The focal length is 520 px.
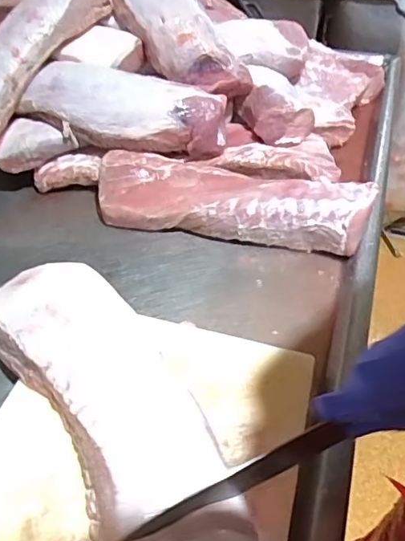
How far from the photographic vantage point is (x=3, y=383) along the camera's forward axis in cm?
60.6

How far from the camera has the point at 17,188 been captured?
2.888 ft

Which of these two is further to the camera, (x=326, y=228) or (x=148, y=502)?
(x=326, y=228)

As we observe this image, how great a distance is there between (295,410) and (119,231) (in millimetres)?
388

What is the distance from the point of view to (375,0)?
6.926ft

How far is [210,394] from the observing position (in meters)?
0.559

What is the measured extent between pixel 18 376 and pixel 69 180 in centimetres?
38.2

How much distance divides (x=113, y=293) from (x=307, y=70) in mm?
628

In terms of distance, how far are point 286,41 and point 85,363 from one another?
0.704 metres

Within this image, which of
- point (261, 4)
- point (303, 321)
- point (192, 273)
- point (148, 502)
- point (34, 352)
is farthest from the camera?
point (261, 4)

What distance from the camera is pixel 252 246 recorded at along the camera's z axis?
29.74 inches

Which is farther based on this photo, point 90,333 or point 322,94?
point 322,94

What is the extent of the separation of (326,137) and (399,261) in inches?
45.12

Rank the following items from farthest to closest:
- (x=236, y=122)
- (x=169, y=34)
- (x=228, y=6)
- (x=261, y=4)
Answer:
(x=261, y=4) > (x=228, y=6) > (x=236, y=122) > (x=169, y=34)

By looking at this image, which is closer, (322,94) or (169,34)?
(169,34)

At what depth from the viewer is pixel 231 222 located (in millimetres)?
739

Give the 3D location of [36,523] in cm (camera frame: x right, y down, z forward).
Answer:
(-14.5, 22.1, 47.1)

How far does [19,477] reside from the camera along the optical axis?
50.0cm

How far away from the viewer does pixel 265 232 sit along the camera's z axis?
0.736 metres

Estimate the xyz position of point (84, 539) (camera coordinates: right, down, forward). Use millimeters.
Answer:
(-101, 229, 459)

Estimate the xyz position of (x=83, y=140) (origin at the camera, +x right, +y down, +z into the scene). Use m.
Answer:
(-0.191, -0.207, 0.824)

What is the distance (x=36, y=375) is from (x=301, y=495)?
0.938ft

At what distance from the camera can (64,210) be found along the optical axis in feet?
2.787
